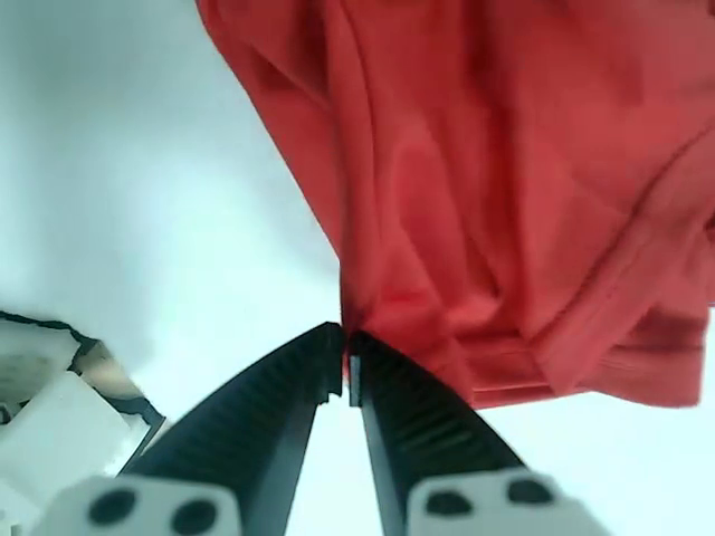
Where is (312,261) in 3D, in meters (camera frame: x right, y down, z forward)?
(-0.021, -0.002, 0.189)

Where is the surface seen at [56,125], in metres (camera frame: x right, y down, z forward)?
(-0.109, -0.050, 0.176)

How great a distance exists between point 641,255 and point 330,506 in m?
0.194

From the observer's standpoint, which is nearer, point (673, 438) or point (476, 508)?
point (476, 508)

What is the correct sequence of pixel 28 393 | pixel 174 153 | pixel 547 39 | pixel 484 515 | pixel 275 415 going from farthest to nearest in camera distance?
1. pixel 28 393
2. pixel 174 153
3. pixel 547 39
4. pixel 275 415
5. pixel 484 515

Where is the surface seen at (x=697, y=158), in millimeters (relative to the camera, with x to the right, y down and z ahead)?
(92, -31, 140)

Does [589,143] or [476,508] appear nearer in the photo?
[476,508]

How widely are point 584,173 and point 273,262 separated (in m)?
0.112

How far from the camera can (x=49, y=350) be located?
0.219m

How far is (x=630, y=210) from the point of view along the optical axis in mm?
147

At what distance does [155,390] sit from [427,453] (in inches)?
7.23

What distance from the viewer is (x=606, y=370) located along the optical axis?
154mm

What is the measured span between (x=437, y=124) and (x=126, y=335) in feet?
0.528

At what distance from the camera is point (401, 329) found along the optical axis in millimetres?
157

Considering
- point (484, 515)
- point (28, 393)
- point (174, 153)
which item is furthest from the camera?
point (28, 393)

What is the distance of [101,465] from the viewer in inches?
8.01

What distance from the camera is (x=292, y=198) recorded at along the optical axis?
0.177 m

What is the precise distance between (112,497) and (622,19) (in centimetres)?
14.9

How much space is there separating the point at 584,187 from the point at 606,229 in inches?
0.56

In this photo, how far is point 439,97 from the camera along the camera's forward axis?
5.77 inches

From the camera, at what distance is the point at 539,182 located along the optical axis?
5.77 inches

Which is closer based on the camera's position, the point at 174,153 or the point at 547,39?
the point at 547,39

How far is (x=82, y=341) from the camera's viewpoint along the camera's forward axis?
0.224 metres
